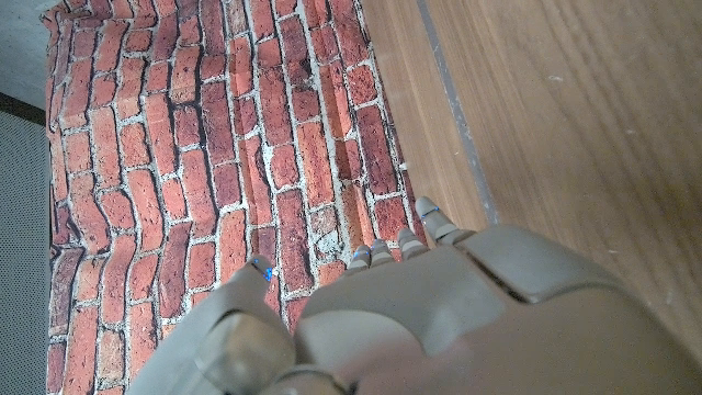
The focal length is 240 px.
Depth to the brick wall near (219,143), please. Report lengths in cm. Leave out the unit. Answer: 55.5
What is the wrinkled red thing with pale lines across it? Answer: A brick-patterned sheet
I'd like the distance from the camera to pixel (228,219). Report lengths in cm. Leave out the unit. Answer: 53.7
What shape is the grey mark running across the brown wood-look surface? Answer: It is a long, thin strip.
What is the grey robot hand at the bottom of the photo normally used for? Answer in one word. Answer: Grasping
